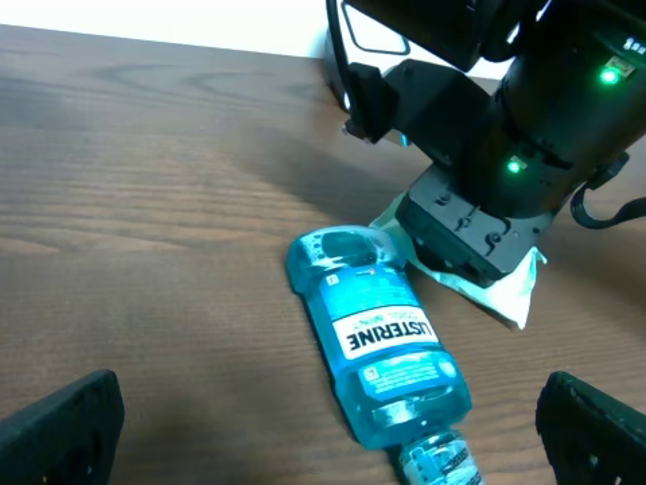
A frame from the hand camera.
Between the surface at [115, 282] and the surface at [582, 113], the distance is 10.1 in.
The surface at [210, 28] is more remote from the camera than the surface at [115, 282] by 10.5 in.
The range from the camera to the surface at [582, 113] is 5.8 in.
The segment joining the surface at [210, 28] and the surface at [345, 224] has a length of 13.5 in.
Measured from the camera, the surface at [242, 148] is 15.7 in away.
The surface at [345, 224] appears at a camera distance of 13.9 in.
A straight line from the surface at [162, 46] to the surface at [618, 72] would be 20.2 in long.
Of the surface at [162, 46] and the surface at [618, 72], the one with the larger depth is the surface at [162, 46].
